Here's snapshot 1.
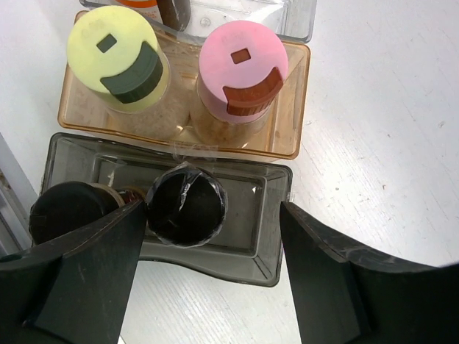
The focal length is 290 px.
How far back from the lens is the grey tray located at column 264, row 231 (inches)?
about 9in
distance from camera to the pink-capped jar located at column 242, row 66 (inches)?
about 6in
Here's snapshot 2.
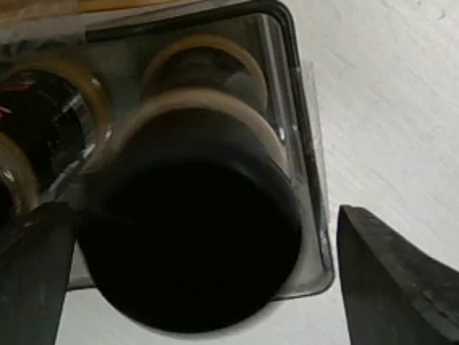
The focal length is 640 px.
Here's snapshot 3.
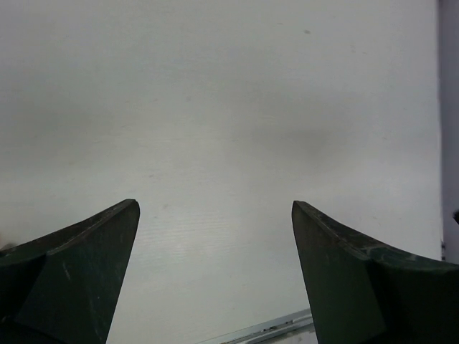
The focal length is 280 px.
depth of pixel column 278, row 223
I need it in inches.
about 18in
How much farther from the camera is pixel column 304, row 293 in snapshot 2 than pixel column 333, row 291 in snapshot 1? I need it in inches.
4in
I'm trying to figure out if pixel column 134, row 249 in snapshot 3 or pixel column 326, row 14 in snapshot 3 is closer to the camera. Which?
pixel column 134, row 249 in snapshot 3
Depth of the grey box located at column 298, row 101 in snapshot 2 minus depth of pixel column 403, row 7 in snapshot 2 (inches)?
about -2in
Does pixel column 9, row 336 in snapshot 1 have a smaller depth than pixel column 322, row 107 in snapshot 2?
yep
